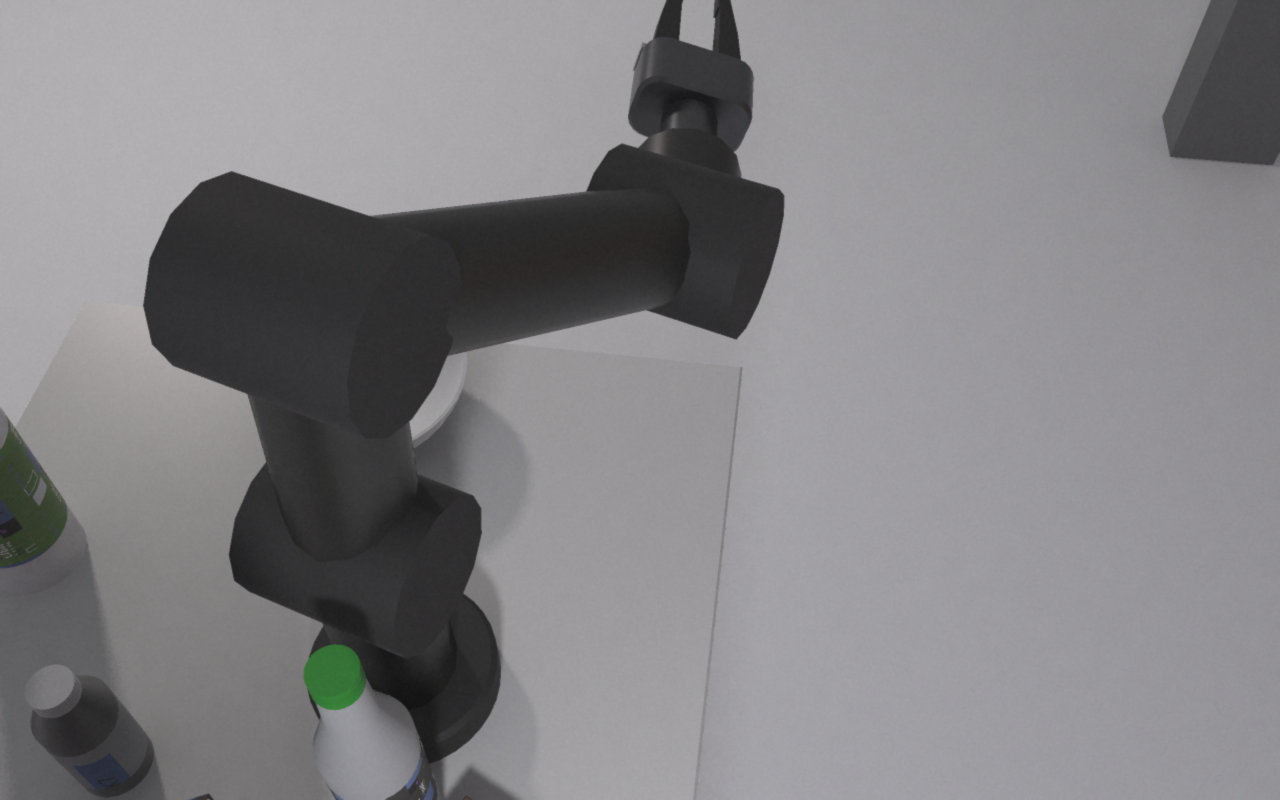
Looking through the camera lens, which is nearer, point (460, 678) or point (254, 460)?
point (460, 678)

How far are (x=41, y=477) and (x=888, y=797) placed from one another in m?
1.060

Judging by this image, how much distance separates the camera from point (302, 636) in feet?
3.012

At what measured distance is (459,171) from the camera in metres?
2.219

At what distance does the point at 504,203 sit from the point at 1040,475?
4.337ft

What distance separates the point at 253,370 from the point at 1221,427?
1.672 m

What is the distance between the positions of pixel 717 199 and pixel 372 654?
1.179 ft

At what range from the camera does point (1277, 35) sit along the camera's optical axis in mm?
2010

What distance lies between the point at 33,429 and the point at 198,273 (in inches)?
22.73

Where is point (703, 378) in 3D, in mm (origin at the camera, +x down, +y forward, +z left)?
(-19, 1068, -55)

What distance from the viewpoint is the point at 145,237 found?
2.119 metres

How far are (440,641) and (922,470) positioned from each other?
114.0 centimetres

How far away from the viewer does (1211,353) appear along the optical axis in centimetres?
194.8

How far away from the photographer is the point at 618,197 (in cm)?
74.2

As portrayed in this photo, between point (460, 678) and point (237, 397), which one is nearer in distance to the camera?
point (460, 678)

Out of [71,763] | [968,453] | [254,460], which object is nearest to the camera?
[71,763]

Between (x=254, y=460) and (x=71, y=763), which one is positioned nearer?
(x=71, y=763)

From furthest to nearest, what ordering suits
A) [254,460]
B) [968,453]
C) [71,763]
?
[968,453] → [254,460] → [71,763]

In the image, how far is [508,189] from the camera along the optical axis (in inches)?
86.18

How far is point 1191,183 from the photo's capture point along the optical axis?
2190 mm

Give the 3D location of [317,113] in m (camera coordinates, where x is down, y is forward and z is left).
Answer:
(-0.542, 2.320, 0.610)

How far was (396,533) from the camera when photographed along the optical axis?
68.9 centimetres

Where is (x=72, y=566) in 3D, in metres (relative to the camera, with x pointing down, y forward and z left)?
(0.129, 0.951, 0.440)
